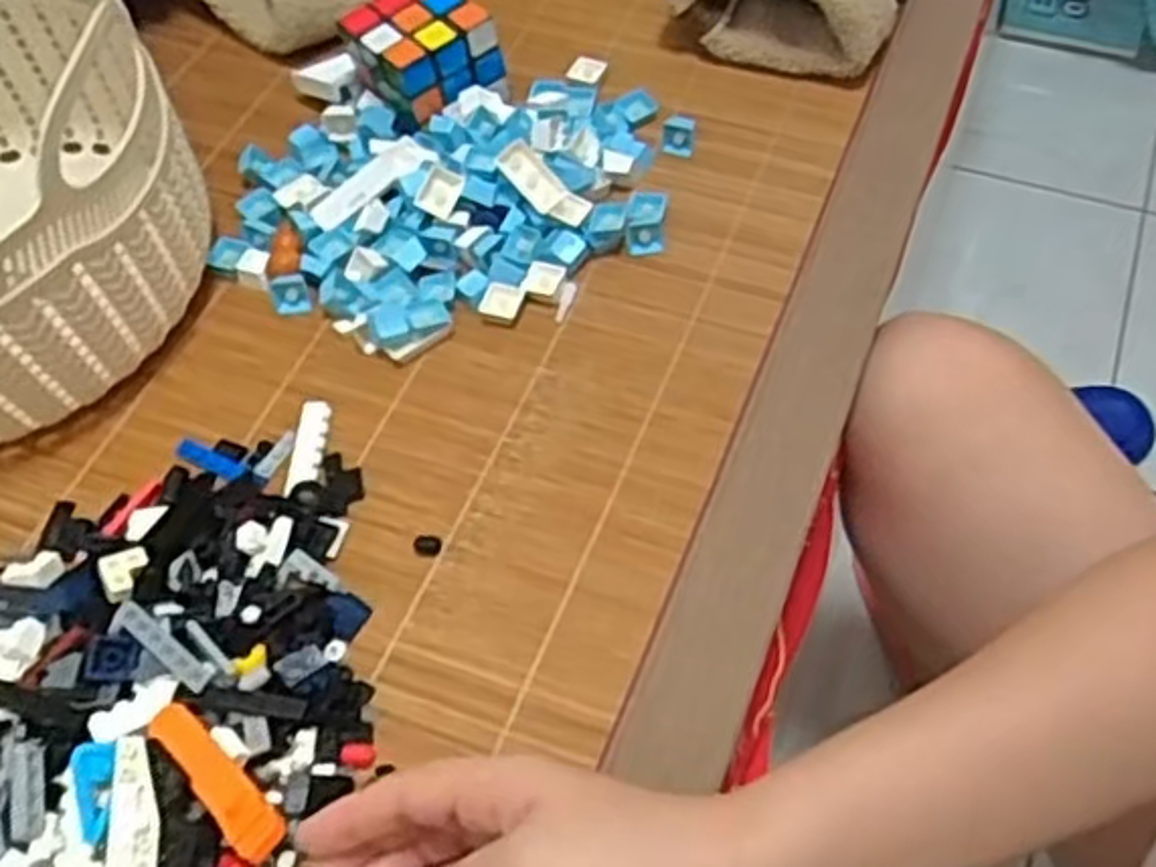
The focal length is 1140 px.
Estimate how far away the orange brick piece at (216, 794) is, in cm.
40.9
